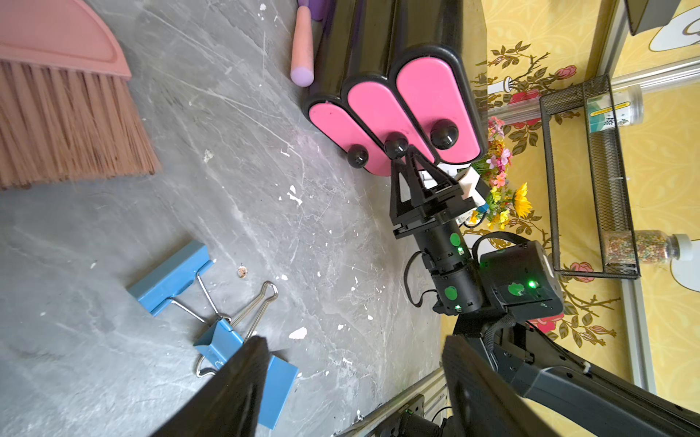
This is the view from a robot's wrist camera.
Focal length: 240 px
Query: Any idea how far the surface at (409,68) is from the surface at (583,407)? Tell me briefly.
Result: approx 37.0 centimetres
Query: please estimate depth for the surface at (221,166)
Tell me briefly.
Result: Around 22.4 centimetres.
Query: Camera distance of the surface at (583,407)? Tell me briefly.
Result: About 25.5 centimetres from the camera.
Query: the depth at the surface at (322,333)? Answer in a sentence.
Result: The depth is 31.7 centimetres.
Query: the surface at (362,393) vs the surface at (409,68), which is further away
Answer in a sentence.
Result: The surface at (362,393) is deeper.
